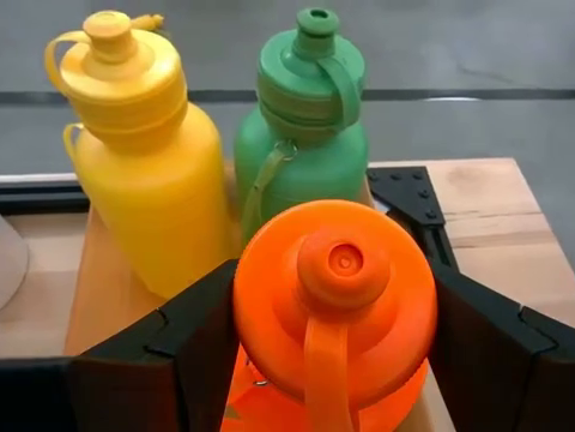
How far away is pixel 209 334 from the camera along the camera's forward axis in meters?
0.07

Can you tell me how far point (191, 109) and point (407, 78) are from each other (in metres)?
1.82

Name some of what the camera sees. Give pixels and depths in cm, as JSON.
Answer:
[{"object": "green bottle", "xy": [307, 114], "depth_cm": 16.5}, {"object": "orange bottle", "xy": [336, 305], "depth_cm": 7.2}, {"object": "yellow bottle", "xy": [146, 180], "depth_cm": 18.1}]

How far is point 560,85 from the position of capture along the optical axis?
1.84m

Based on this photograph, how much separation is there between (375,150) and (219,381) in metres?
1.53

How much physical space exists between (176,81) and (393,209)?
8.63 inches

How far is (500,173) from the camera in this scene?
38.0cm

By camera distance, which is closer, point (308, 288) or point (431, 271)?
point (308, 288)

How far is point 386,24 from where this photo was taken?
2043 mm

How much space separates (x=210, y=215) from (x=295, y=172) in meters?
0.06

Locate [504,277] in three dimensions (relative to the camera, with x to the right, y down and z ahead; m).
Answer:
(0.176, 0.050, 0.310)

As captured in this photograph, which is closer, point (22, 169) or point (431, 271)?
point (431, 271)

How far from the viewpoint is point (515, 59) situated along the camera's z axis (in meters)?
1.94

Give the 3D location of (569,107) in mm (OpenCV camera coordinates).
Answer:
(1317, -506, 1763)

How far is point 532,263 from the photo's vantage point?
0.32 metres

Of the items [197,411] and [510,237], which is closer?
[197,411]

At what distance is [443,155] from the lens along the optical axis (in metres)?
1.54

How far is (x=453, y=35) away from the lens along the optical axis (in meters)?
2.02
